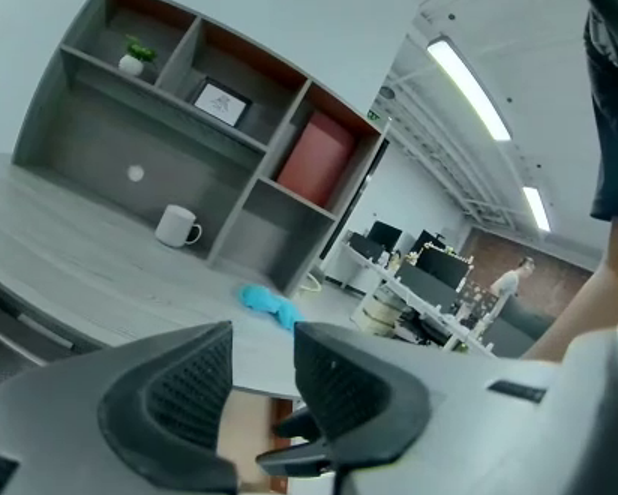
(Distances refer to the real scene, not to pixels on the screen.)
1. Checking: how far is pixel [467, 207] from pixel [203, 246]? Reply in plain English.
In the real scene, pixel [467, 207] and pixel [203, 246] are separated by 5.20 meters, point to point.
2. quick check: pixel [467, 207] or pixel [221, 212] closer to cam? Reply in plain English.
Between pixel [467, 207] and pixel [221, 212], the one that comes first in depth is pixel [221, 212].
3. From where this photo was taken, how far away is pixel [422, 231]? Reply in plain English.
By my estimate, pixel [422, 231] is 4.34 meters from the camera.
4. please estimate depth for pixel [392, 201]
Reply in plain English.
Pixel [392, 201] sits 4.07 meters from the camera.
